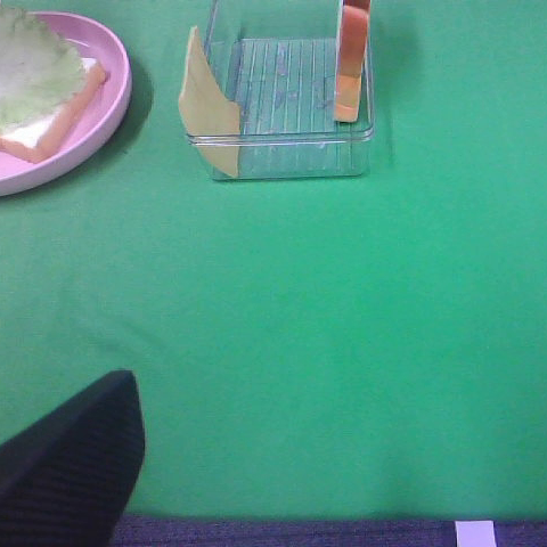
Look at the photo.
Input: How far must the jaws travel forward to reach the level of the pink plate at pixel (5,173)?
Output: roughly 33.6 centimetres
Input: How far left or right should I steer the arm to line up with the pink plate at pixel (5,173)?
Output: left by 25.1 centimetres
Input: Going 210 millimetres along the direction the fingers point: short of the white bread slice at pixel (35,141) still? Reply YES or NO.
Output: YES
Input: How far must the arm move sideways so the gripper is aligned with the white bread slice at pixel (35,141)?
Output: left by 22.4 centimetres
